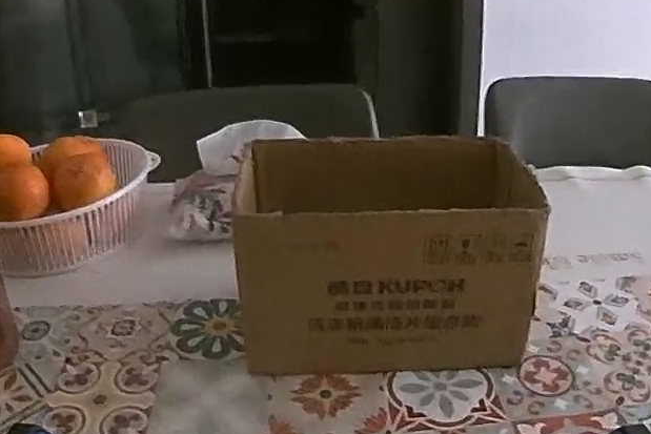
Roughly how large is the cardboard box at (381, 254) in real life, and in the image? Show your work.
True size: about 22.9 cm
Endpoints: (236, 257), (543, 252)
Apparent size = sqrt((543 - 236)^2 + (257 - 252)^2) = 307 px
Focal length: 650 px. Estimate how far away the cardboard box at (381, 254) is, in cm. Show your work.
Distance = focal length * true size / apparent size = 650 * 22.9 / 307 = 48.5 cm
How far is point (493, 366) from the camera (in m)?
0.527
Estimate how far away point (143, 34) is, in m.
1.674
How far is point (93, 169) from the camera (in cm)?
66.3
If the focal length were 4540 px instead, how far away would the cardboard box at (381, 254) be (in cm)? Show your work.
Distance = focal length * true size / apparent size = 4540 * 22.9 / 307 = 338.7 cm
